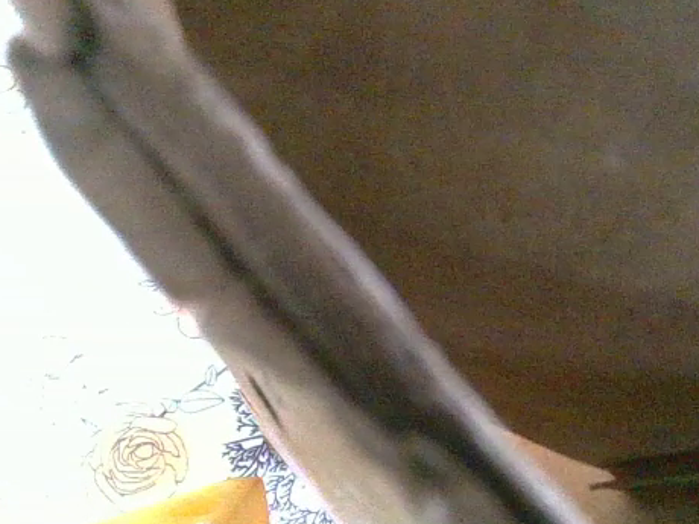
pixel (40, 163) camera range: 0.178 m
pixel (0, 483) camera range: 0.151 m
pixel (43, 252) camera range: 0.171 m
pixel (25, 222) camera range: 0.172 m
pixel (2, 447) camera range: 0.154 m
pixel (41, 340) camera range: 0.163 m
